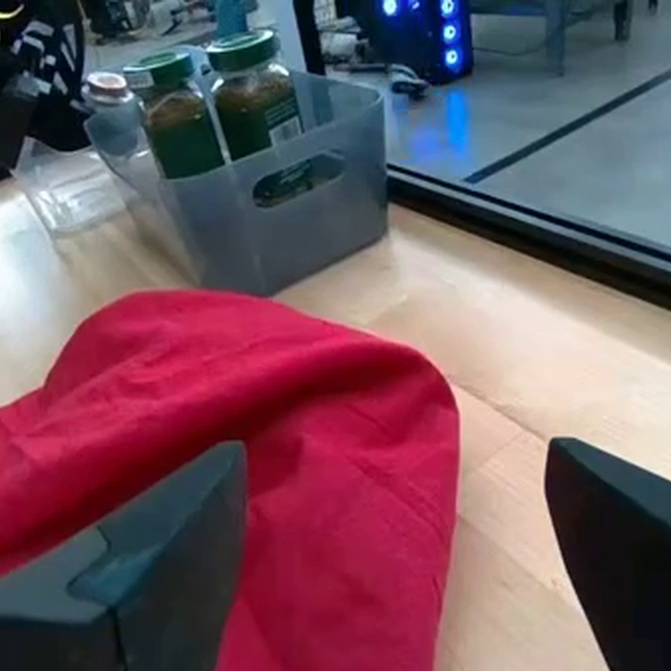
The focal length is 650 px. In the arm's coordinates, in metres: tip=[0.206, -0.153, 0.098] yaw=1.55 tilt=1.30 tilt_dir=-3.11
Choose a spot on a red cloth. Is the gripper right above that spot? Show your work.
Red cloth: at (257, 371)
Where the gripper would land: below the picture
Gap right in the picture ≈ -0.049 m
Gap up in the picture ≈ 0.097 m
Picture right, in the arm's axes = (cos(yaw), sin(yaw)) = (cos(1.55), sin(1.55)) = (0.021, 1.000)
Picture up, in the arm's axes = (-sin(yaw), cos(yaw)) = (-1.000, 0.021)
Move = gap right × picture right + gap up × picture up = -0.049 × (0.021, 1.000) + 0.097 × (-1.000, 0.021) = (-0.098, -0.047) m
New position = tip + move = (0.206, -0.153) + (-0.098, -0.047) = (0.108, -0.200) m
Distance to move = √((-0.098)² + (-0.047)²) = 0.109 m
Lined up (within 0.02 m)? 0.109 ≥ 0.02, so no
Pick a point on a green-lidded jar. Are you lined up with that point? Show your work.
Green-lidded jar: at (160, 76)
Where the gripper would land: below the picture
Gap right in the picture ≈ -0.133 m
Gap up in the picture ≈ 0.369 m
Picture right, in the arm's axes = (cos(yaw), sin(yaw)) = (cos(1.55), sin(1.55)) = (0.021, 1.000)
Picture up, in the arm's axes = (-sin(yaw), cos(yaw)) = (-1.000, 0.021)
Move = gap right × picture right + gap up × picture up = -0.133 × (0.021, 1.000) + 0.369 × (-1.000, 0.021) = (-0.372, -0.125) m
New position = tip + move = (0.206, -0.153) + (-0.372, -0.125) = (-0.166, -0.278) m
Distance to move = √((-0.372)² + (-0.125)²) = 0.392 m
Lined up (within 0.02 m)? 0.392 ≥ 0.02, so no
